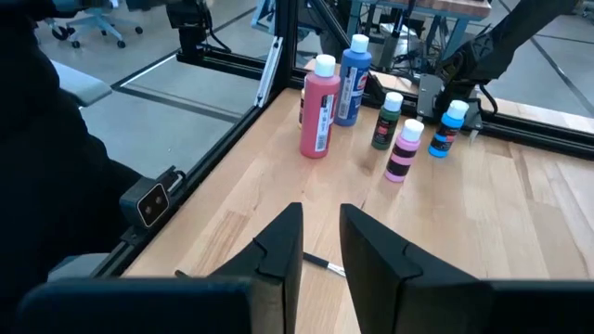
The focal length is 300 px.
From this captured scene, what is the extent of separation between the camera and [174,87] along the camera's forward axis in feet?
7.652

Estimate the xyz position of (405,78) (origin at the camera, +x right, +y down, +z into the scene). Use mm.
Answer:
(277, -218, 759)

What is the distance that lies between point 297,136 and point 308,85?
0.444 feet

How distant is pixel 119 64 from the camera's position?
2575mm

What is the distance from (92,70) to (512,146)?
9.512 feet

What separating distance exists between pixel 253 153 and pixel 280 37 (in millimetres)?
270

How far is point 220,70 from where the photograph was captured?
2.394 ft

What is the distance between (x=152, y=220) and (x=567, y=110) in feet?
10.835

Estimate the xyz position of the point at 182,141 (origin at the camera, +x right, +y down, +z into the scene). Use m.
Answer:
(-0.694, -0.142, 1.845)

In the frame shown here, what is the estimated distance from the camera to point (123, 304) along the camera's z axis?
3.4 cm

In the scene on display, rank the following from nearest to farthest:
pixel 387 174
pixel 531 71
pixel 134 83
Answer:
pixel 387 174, pixel 134 83, pixel 531 71

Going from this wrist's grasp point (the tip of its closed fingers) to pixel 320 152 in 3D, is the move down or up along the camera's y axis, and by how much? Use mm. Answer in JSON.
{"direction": "up", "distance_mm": 38}

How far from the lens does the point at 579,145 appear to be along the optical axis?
0.567 m

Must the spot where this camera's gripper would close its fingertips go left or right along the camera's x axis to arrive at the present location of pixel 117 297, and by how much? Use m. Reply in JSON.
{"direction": "left", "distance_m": 0.031}

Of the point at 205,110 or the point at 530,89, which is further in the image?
the point at 530,89

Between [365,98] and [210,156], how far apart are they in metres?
0.349

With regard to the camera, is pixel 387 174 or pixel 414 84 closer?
pixel 387 174

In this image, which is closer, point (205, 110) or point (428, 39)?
point (205, 110)

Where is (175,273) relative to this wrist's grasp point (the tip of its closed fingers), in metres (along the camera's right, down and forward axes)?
(-0.144, 0.103, 0.226)

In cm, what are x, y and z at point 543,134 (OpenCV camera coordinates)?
(48.9, -5.8, 58.9)

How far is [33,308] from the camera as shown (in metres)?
0.034

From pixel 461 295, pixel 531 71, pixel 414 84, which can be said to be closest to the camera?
pixel 461 295

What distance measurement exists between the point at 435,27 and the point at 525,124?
243.7 centimetres

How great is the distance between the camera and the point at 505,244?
15.75 inches

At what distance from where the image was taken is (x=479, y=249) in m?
0.392

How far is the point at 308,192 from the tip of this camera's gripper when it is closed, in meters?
0.340

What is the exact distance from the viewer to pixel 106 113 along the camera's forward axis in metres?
2.007
